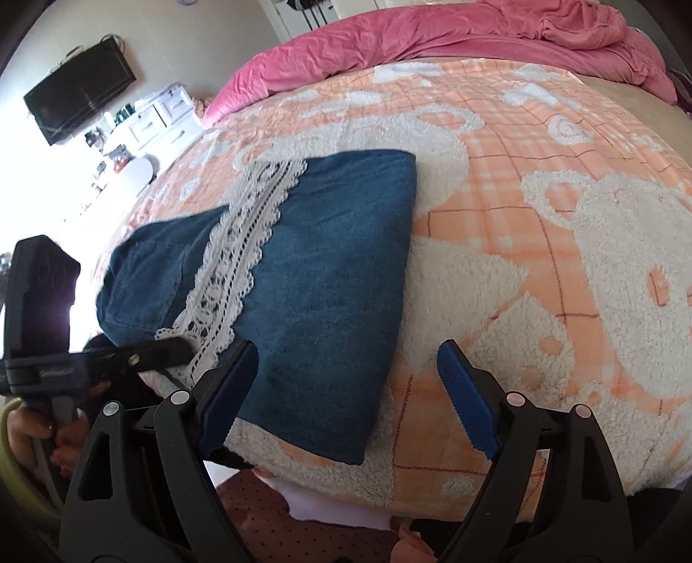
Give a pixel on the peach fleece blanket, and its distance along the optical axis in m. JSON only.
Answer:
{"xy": [540, 242], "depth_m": 0.129}

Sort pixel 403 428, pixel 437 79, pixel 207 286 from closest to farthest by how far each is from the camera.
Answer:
1. pixel 403 428
2. pixel 207 286
3. pixel 437 79

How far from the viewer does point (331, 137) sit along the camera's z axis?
0.323 metres

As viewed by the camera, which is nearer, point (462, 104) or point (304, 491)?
point (304, 491)

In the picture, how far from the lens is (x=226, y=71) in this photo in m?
1.800

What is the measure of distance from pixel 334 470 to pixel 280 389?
56 mm

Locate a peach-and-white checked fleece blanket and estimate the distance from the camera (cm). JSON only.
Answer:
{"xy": [519, 277], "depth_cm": 12.3}

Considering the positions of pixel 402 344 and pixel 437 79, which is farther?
pixel 437 79

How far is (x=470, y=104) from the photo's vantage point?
0.896ft

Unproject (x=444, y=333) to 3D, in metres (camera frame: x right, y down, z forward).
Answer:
(0.050, 0.029, 0.124)

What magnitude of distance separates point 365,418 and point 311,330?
0.054 m

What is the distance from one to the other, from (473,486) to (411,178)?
19.5 centimetres

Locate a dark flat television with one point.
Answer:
[80, 93]

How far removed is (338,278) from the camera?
5.88 inches

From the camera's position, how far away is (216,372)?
0.279 feet

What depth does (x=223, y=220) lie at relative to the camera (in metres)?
0.218

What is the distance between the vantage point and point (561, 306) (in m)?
0.102

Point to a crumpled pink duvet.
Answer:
(454, 39)

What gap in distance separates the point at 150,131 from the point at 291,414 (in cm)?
177.4

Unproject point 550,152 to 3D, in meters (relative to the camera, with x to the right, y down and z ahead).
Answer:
(0.193, -0.117, 0.174)

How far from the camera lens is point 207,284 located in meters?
0.189

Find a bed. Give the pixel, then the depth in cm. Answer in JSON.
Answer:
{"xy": [497, 182], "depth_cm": 17.4}
